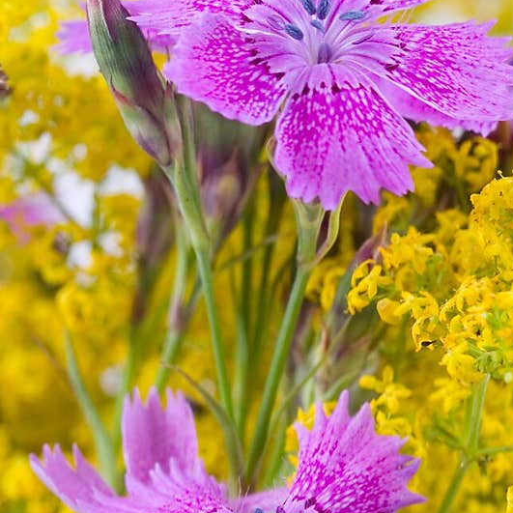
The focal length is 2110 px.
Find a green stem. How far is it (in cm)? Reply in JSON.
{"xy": [244, 317], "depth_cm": 17.6}
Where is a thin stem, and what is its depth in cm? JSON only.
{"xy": [205, 275], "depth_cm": 16.0}
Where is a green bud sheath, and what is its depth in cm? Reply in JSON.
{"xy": [133, 75], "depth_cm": 15.5}
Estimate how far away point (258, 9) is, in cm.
15.3
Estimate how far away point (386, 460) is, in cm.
15.3
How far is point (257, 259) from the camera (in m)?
0.179
